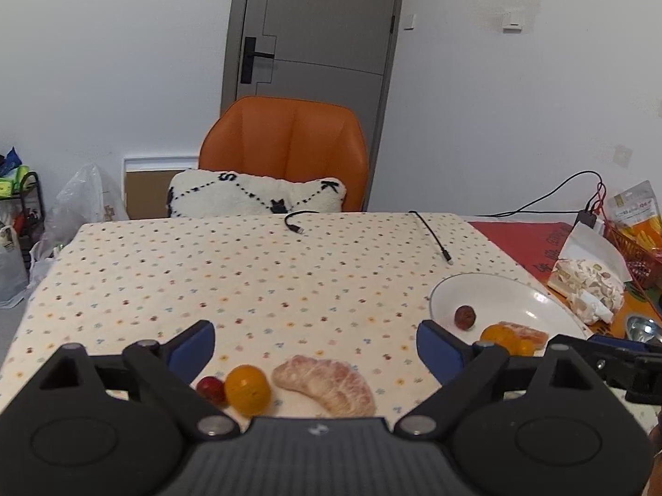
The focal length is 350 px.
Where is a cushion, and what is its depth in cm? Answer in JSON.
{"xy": [198, 193], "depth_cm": 84.8}
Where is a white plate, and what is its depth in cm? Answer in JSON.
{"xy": [495, 298], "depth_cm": 39.6}
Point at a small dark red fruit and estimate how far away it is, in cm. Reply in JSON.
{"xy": [464, 314], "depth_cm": 35.3}
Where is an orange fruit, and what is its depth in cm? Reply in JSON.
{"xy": [247, 388], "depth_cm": 23.2}
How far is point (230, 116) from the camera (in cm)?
93.5
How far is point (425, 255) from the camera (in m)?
0.512
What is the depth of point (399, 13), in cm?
155.5
